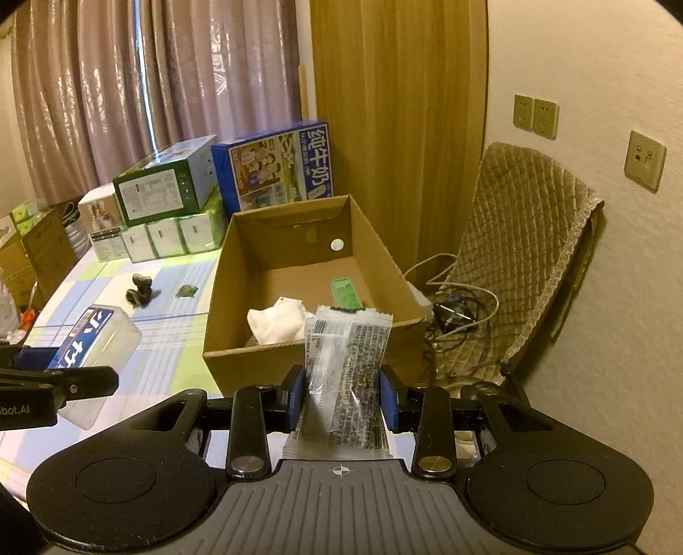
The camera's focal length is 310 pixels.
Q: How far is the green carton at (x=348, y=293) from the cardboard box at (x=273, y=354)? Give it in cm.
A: Roughly 19.1 centimetres in a straight line.
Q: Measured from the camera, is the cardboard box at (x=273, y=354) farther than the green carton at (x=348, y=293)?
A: nope
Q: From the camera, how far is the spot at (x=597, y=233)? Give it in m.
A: That's 0.486 metres.
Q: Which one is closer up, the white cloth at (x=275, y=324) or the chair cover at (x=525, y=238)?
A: The nearer one is the white cloth.
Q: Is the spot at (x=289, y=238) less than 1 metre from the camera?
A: yep
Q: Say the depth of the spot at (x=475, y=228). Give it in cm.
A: 86.5 centimetres.
